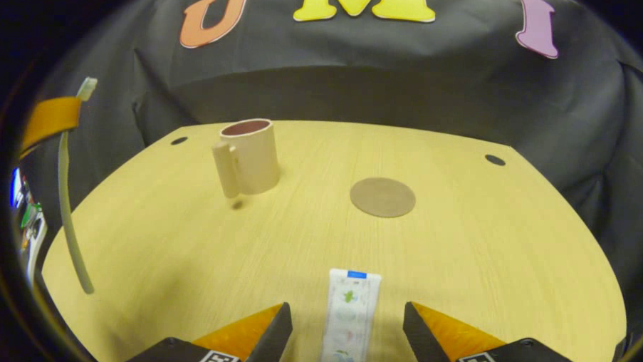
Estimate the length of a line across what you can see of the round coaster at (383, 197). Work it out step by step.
Physical size: about 9.1 cm
Opposite edges: (350, 197), (415, 197)
Size in the image = 415 - 350 = 65 px
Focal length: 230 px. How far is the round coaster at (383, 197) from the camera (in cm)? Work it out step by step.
Depth = focal length * physical size / size in the image = 230 * 9.1 / 65 = 32.2 cm
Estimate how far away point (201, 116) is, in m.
0.55
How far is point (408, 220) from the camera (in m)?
0.27
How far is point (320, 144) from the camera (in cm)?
44.0
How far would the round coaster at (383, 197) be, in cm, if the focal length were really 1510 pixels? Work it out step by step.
Depth = focal length * physical size / size in the image = 1510 * 9.1 / 65 = 211.4 cm
